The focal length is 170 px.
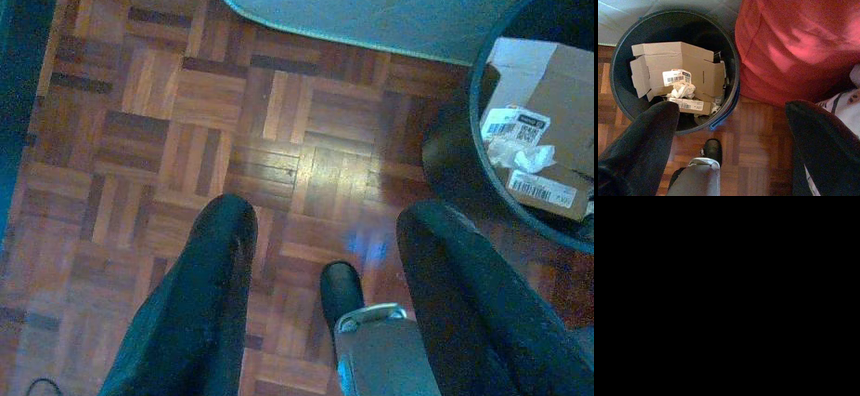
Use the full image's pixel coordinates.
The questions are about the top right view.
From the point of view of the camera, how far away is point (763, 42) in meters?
0.27

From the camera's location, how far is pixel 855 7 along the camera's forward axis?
14.8cm

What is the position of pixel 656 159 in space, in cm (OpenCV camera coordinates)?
(-3.1, 2.8, 7.1)

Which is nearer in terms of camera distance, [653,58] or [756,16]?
[756,16]

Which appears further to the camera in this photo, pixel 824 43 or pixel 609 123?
pixel 609 123

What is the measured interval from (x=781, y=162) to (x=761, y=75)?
1.307 feet

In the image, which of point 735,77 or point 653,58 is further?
point 653,58

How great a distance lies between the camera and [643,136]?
0.207ft

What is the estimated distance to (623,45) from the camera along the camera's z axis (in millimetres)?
391

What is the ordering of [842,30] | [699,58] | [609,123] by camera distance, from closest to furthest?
[842,30], [699,58], [609,123]

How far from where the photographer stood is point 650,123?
0.07m

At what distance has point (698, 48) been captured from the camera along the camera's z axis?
0.44 m

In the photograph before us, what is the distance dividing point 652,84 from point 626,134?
0.47 metres

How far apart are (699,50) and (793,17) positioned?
0.30 meters

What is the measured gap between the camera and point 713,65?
439 millimetres

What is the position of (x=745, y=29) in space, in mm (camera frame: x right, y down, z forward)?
(32, -119, 291)

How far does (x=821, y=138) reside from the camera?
70 millimetres

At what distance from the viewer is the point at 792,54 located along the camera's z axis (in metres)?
0.27

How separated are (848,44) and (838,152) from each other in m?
0.19

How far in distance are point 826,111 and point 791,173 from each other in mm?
630

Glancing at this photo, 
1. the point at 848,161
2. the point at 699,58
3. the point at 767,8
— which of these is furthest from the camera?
the point at 699,58

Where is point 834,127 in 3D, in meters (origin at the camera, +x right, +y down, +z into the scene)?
(0.044, 0.013, 0.066)
